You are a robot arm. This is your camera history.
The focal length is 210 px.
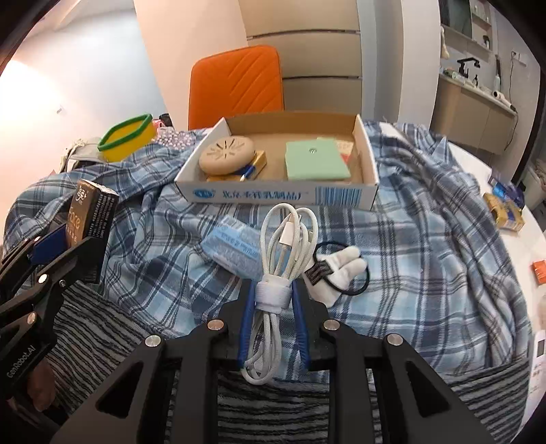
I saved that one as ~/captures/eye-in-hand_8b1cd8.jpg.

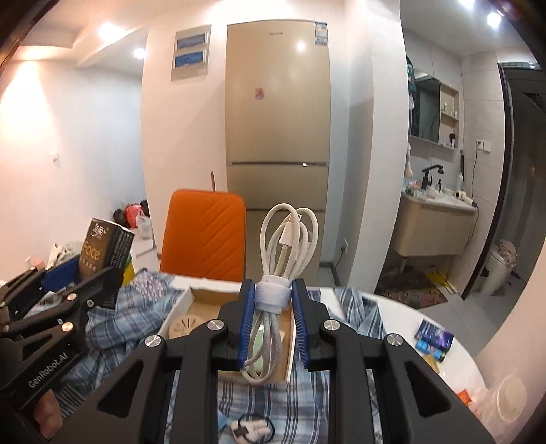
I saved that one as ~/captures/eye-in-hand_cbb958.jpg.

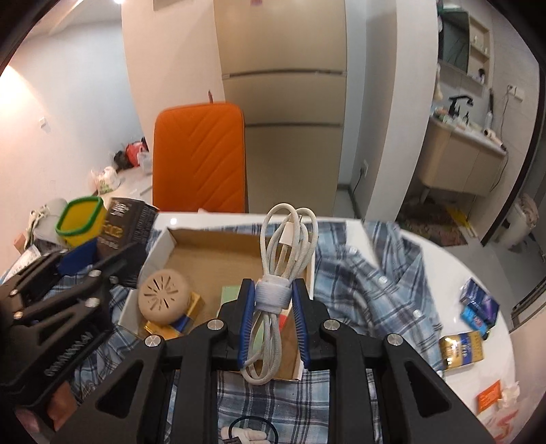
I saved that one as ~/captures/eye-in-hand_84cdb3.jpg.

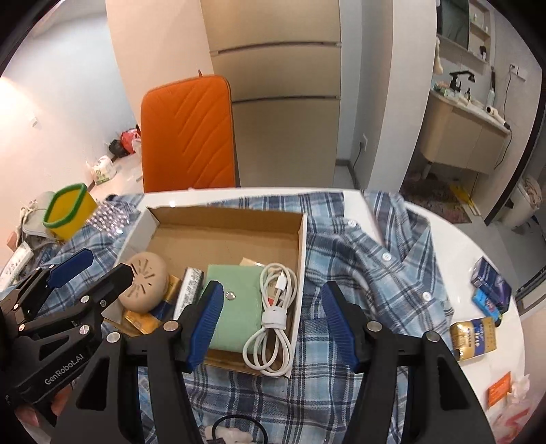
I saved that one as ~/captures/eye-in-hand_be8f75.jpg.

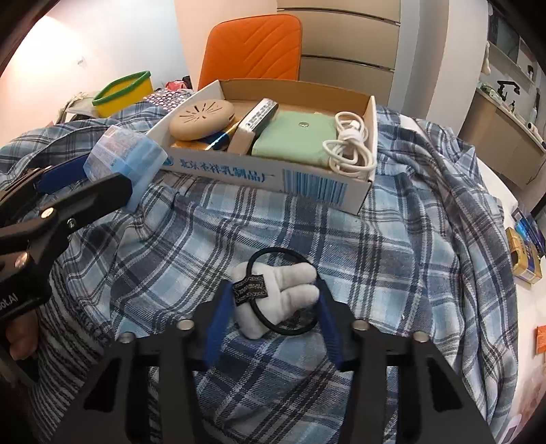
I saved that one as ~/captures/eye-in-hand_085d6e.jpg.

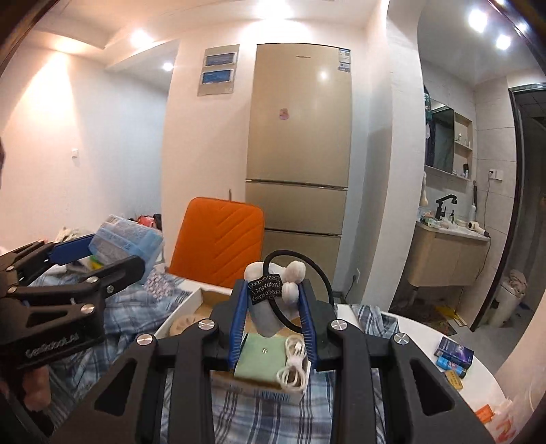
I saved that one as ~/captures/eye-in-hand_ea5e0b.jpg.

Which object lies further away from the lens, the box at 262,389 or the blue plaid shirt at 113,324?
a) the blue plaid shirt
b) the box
a) the blue plaid shirt

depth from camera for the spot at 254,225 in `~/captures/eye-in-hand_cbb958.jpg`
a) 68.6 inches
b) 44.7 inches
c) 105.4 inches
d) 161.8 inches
b) 44.7 inches

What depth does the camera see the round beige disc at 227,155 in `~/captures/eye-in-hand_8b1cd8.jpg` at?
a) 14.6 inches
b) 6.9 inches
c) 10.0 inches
c) 10.0 inches

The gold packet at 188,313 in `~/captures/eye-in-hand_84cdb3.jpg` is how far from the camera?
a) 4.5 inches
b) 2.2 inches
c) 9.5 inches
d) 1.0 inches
c) 9.5 inches

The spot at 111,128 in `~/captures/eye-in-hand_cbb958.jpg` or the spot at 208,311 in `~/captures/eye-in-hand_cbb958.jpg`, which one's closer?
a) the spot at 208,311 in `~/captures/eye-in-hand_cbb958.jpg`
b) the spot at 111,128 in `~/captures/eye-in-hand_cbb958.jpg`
a) the spot at 208,311 in `~/captures/eye-in-hand_cbb958.jpg`

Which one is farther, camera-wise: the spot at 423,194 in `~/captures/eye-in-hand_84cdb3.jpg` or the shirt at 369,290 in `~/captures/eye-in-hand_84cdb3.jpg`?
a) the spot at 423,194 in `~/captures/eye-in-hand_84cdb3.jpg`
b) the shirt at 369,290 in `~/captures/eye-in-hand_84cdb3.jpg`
a) the spot at 423,194 in `~/captures/eye-in-hand_84cdb3.jpg`

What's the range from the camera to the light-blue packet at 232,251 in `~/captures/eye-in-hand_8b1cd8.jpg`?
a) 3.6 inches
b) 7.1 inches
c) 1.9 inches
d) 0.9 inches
b) 7.1 inches

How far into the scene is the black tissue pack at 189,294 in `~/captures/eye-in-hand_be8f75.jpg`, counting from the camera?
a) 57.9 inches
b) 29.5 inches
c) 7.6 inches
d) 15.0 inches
c) 7.6 inches

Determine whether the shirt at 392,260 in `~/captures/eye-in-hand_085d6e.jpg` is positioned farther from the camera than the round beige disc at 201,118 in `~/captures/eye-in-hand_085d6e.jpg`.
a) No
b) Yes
a) No

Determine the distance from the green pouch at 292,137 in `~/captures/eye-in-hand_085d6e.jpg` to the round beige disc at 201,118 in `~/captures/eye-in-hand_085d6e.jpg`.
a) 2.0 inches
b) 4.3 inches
b) 4.3 inches

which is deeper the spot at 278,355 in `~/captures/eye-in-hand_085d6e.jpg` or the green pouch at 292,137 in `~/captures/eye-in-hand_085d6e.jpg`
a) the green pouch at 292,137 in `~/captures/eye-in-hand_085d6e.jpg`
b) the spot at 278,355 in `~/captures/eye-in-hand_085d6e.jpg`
a) the green pouch at 292,137 in `~/captures/eye-in-hand_085d6e.jpg`

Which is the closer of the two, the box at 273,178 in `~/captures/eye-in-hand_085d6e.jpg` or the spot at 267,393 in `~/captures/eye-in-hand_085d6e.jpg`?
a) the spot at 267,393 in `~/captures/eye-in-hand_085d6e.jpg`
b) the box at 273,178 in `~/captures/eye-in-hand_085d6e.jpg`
a) the spot at 267,393 in `~/captures/eye-in-hand_085d6e.jpg`

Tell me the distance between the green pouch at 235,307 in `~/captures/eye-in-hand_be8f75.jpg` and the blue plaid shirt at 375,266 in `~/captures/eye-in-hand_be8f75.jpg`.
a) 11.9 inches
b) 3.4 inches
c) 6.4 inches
c) 6.4 inches

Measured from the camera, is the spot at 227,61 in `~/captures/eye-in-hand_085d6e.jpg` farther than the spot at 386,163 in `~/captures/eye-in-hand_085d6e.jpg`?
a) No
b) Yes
b) Yes

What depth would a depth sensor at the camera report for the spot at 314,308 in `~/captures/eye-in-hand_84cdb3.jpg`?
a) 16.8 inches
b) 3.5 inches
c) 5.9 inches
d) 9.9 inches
b) 3.5 inches

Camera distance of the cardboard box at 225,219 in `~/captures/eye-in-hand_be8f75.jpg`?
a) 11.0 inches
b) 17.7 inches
a) 11.0 inches

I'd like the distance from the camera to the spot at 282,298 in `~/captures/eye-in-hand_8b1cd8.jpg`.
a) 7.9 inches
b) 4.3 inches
b) 4.3 inches

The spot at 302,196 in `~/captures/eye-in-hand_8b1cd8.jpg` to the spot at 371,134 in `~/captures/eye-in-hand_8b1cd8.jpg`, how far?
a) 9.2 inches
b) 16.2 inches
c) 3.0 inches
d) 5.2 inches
a) 9.2 inches

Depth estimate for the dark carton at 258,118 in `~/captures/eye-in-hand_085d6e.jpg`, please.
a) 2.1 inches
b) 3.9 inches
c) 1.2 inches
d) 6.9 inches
d) 6.9 inches

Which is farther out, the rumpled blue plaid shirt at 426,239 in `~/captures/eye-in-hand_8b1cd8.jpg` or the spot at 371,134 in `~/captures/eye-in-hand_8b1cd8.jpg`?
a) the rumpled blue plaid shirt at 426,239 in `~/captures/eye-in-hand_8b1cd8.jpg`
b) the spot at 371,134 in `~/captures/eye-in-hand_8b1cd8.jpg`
b) the spot at 371,134 in `~/captures/eye-in-hand_8b1cd8.jpg`

